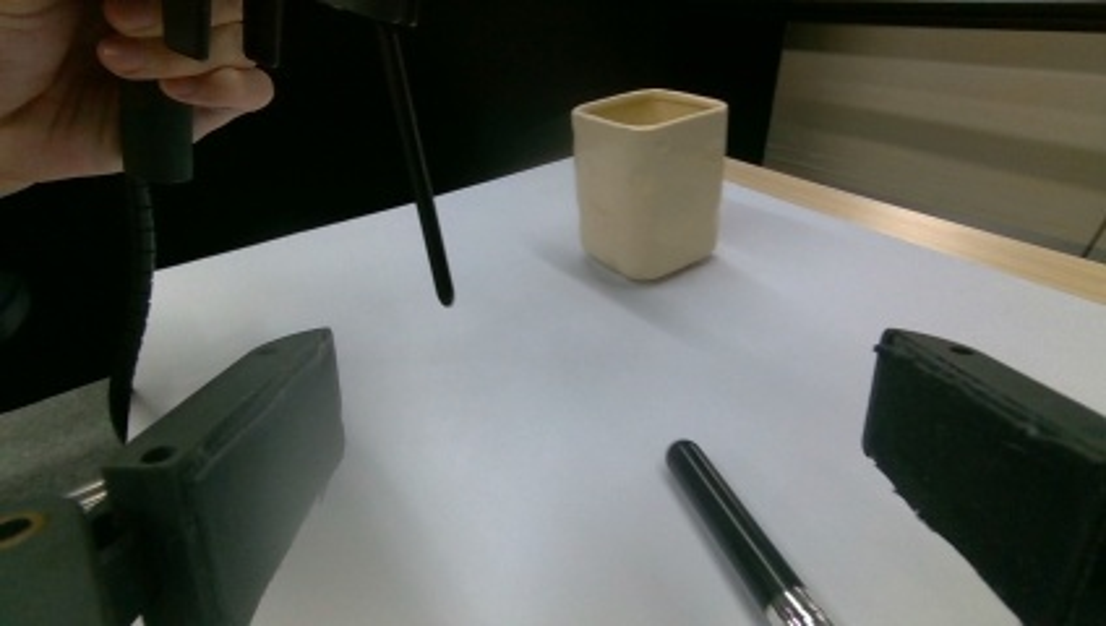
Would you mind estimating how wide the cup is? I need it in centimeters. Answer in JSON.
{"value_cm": 9.5}
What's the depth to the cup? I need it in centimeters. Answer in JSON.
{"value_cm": 32.9}
